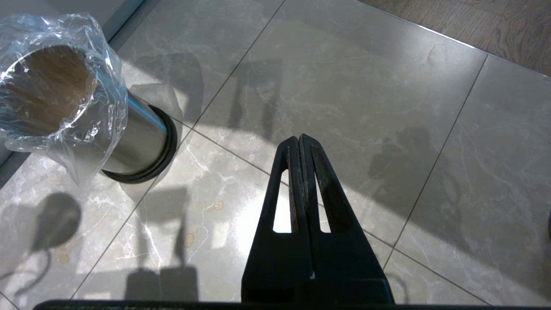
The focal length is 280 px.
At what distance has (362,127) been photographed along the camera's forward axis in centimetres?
71.6

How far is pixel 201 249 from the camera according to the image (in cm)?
66.8

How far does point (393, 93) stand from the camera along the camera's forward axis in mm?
734

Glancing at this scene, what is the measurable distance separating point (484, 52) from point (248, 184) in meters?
0.725

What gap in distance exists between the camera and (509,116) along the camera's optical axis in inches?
27.29

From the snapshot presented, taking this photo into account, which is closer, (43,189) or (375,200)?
(375,200)

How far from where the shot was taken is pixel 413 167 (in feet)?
2.216

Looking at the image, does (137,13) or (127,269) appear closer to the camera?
(127,269)

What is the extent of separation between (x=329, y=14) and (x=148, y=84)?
57.2cm

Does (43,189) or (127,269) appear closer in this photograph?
(127,269)

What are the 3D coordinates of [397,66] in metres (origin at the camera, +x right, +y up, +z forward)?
(0.324, 0.243, 0.755)

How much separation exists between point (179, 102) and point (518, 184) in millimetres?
882

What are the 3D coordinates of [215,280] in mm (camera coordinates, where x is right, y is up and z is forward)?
(-147, -291, 644)

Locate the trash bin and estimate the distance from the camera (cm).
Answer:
[133, 142], 61.4 cm

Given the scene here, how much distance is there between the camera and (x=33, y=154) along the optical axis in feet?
2.525

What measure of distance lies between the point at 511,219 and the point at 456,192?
0.126m

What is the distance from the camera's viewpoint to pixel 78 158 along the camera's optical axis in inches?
19.30

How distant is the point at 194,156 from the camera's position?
735 mm
